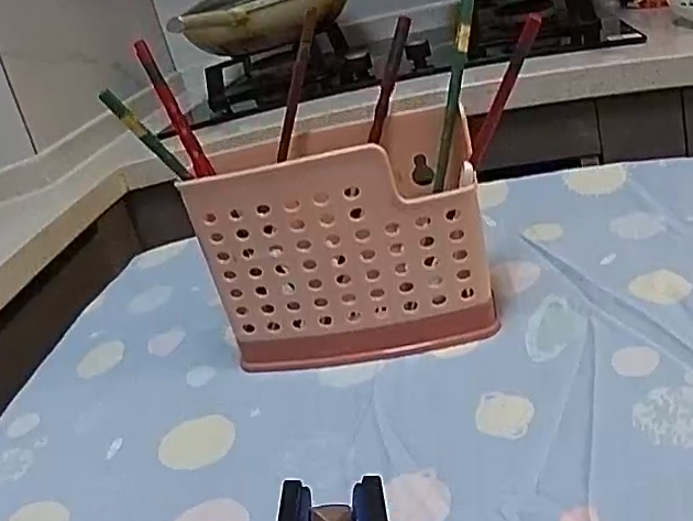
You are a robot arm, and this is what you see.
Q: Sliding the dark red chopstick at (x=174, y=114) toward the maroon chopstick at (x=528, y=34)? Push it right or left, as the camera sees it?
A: right
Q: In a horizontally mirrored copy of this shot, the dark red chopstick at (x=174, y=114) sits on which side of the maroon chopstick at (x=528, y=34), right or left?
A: right
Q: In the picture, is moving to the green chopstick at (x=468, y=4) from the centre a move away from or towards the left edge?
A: away from
